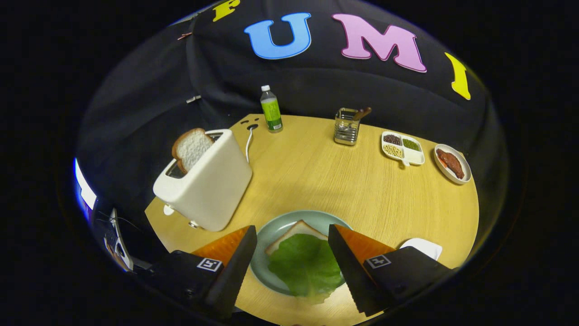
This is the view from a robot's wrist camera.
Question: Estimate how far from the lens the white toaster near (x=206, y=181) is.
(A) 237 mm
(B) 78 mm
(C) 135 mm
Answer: A

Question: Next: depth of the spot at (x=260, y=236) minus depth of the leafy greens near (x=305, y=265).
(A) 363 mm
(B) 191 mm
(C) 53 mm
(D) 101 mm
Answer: C

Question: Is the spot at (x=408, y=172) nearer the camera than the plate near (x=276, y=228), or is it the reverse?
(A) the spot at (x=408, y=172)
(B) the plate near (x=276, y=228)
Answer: B

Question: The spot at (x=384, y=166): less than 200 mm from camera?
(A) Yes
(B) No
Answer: B

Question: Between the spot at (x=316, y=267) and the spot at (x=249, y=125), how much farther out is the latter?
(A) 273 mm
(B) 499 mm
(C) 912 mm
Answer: B

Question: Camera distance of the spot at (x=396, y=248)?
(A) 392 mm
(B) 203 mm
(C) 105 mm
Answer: B

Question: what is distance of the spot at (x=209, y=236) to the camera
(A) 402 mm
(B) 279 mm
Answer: B

